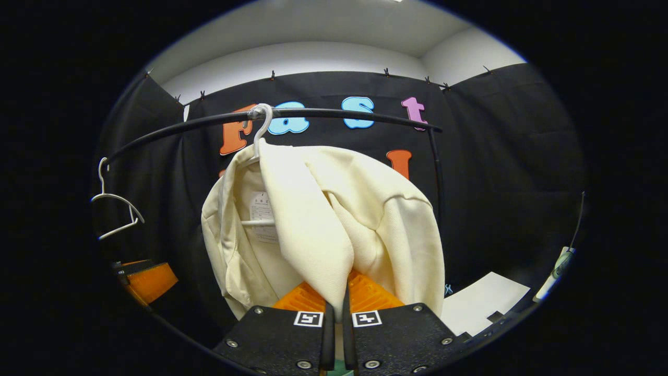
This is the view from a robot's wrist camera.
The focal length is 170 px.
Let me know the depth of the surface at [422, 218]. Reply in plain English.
Roughly 5.7 inches.

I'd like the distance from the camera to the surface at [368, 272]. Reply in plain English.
5.3 inches or so.

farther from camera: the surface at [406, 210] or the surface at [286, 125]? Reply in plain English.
The surface at [286, 125] is farther.

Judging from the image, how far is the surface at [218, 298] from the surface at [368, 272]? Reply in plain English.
Straight line: 52.2 inches.

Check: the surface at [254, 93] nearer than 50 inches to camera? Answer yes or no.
yes

